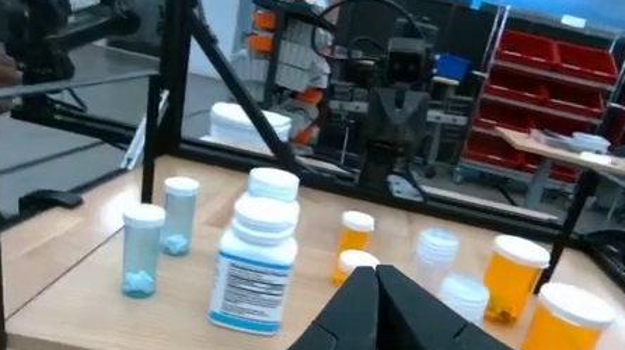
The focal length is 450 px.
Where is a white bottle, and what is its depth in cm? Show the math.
Pixel: (259, 247)
Edges: (240, 331), (269, 199)
Span in the image = sqrt((269 - 240)^2 + (331 - 199)^2) = 135 px
Physical span ≈ 8.8 cm
Distance = focal length * physical span / span in the image = 450 * 8.8 / 135 = 29.3 cm
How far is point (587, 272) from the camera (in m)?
0.667
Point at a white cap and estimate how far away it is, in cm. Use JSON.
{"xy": [573, 305], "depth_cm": 29.2}
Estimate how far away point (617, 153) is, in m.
3.029
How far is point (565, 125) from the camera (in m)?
4.266
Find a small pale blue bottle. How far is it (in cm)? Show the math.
Pixel: (145, 216)
Edges: (142, 297), (144, 205)
Span in the image = sqrt((144 - 142)^2 + (297 - 205)^2) = 92 px
Physical span ≈ 6.6 cm
Distance = focal length * physical span / span in the image = 450 * 6.6 / 92 = 32.3 cm
